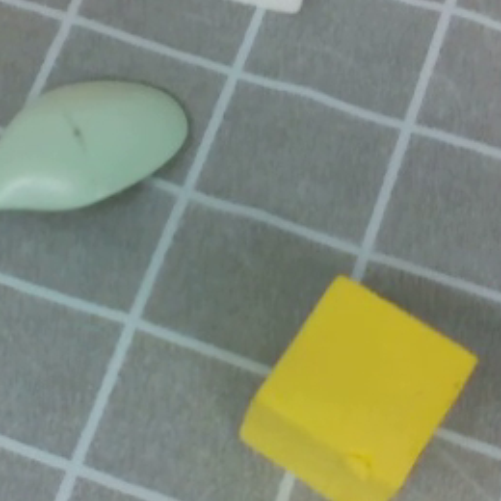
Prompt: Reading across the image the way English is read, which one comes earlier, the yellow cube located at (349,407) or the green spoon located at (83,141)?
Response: The green spoon.

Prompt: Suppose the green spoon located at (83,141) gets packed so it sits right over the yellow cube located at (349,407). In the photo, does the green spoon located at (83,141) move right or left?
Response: Right.

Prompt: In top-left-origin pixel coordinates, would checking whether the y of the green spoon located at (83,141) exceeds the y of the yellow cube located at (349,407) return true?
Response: No.

